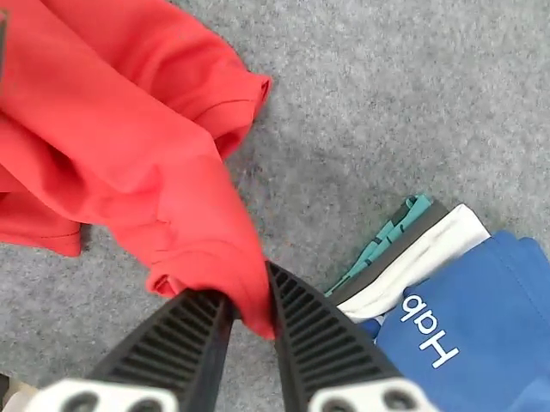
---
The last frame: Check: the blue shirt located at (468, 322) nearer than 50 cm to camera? Yes.
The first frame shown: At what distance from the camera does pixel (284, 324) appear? I'd estimate 10.1 cm.
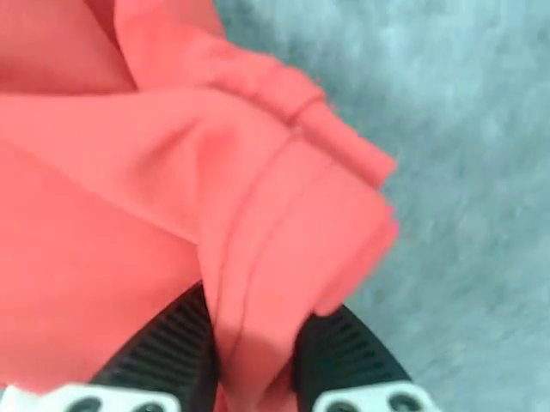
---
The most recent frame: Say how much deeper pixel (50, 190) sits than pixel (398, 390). by 4.5 cm
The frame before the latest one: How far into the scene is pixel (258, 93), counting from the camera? About 23.9 cm from the camera.
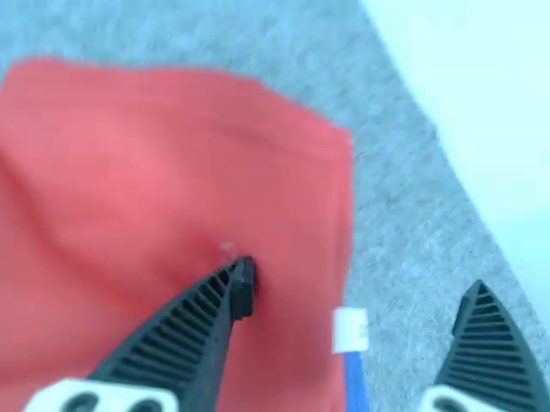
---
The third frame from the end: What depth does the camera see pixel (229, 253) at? Roughly 12.1 cm from the viewpoint.
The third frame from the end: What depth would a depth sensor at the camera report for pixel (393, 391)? Somewhere near 7.5 cm.
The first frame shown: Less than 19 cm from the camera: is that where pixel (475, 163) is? No.
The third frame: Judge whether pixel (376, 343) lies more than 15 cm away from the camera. Yes.
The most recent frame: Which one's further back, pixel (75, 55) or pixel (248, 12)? That would be pixel (248, 12).
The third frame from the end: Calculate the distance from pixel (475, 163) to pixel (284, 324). approx 29.1 cm
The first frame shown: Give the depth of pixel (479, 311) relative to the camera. Pixel (479, 311) sits about 25.5 cm away.
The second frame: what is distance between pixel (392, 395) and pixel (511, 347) 13.5 cm or so.
